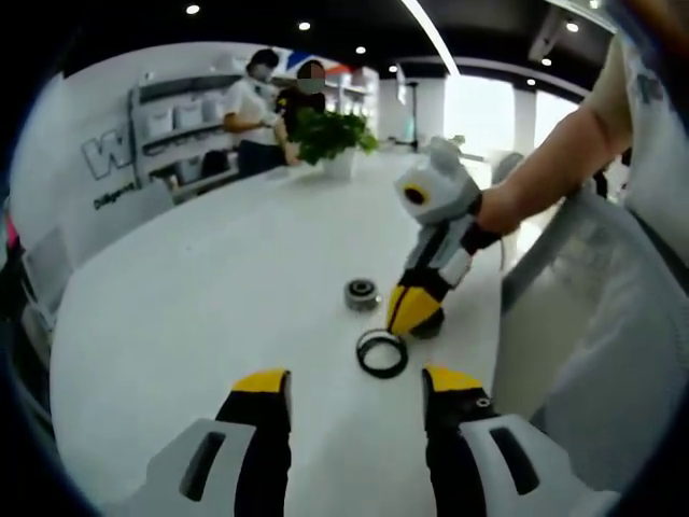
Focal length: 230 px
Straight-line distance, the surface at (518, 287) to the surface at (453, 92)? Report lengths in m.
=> 5.372 metres.
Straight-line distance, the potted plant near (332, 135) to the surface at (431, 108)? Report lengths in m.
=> 4.755 metres.
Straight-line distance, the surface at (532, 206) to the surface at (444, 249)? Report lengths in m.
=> 0.136 metres.
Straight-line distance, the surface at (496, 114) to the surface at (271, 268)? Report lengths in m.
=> 5.425 metres.
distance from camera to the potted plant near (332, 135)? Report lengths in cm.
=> 75.0 centimetres.
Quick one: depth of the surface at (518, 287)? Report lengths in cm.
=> 27.5 centimetres.
